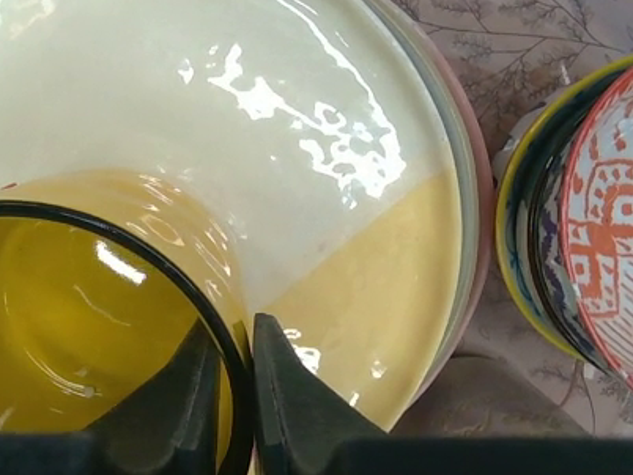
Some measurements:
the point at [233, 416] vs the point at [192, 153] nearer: The point at [233, 416].
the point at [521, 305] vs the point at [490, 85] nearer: The point at [521, 305].
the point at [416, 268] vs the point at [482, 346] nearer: The point at [416, 268].
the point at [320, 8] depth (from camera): 18.8 cm.
